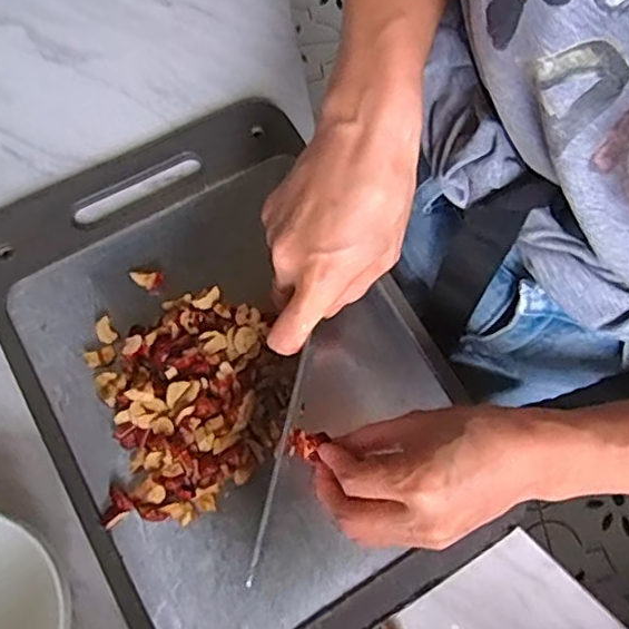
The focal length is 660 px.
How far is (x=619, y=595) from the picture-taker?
3.624ft

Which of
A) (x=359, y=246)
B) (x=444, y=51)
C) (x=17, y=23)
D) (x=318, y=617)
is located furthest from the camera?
(x=17, y=23)

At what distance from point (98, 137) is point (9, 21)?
0.13 meters

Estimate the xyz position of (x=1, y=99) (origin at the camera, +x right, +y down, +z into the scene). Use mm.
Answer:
(-240, -166, 501)

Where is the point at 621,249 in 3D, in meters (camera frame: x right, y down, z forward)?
(0.140, -0.030, 0.300)

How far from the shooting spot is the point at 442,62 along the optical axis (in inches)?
14.48

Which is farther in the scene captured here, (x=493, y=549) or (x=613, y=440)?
(x=493, y=549)

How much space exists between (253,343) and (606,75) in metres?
0.27

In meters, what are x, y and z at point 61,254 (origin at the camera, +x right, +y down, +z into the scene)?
(-0.173, -0.043, 0.457)

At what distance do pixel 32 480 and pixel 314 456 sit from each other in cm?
17.7

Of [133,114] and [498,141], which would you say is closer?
[498,141]

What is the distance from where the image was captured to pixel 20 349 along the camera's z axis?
44.2 cm

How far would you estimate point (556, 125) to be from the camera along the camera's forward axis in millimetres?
256

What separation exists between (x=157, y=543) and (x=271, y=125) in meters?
0.30

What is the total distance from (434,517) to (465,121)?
210 millimetres

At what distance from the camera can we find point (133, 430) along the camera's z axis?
0.42 metres

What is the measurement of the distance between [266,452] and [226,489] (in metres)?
0.03

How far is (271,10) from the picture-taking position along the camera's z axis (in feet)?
1.76

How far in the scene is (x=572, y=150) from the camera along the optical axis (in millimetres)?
264

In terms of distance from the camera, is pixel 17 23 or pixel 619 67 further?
pixel 17 23

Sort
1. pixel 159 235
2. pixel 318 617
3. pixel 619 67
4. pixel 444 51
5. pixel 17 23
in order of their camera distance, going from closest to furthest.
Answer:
pixel 619 67, pixel 444 51, pixel 318 617, pixel 159 235, pixel 17 23

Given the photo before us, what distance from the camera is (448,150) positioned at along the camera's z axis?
0.36 m

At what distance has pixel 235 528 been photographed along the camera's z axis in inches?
16.43
